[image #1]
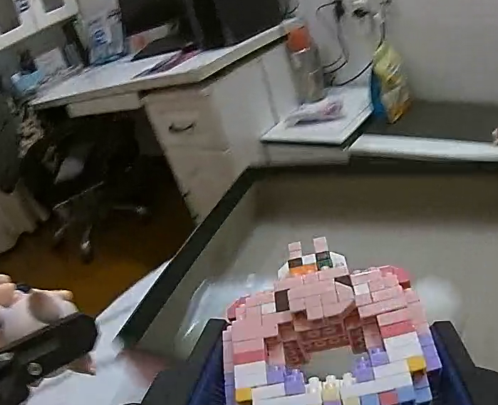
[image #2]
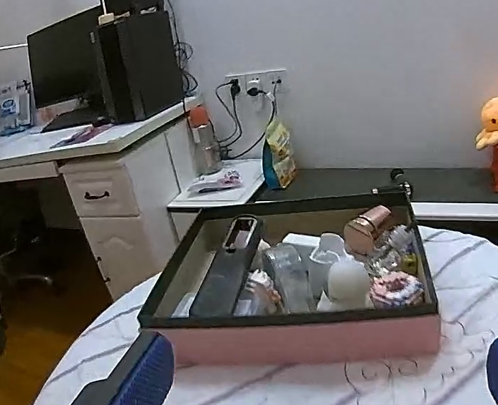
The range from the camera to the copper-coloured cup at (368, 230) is fifty centimetres.
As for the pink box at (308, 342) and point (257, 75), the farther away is point (257, 75).
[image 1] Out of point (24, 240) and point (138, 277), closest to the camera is point (138, 277).
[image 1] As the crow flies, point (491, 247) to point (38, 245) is two hundred forty-three centimetres.
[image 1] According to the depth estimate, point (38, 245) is two hundred twenty-nine centimetres from the camera.
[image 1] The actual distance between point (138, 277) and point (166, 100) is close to seventy-six centimetres.
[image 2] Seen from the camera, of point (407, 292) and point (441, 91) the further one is point (441, 91).
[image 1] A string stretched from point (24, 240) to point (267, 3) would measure one hundred ninety-six centimetres.
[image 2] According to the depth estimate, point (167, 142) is one hundred fifty-three centimetres from the camera.
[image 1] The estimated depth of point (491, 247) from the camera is thirty-two centimetres.
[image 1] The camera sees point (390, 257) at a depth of thirty-five centimetres.
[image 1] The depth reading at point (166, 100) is one hundred thirty-one centimetres.
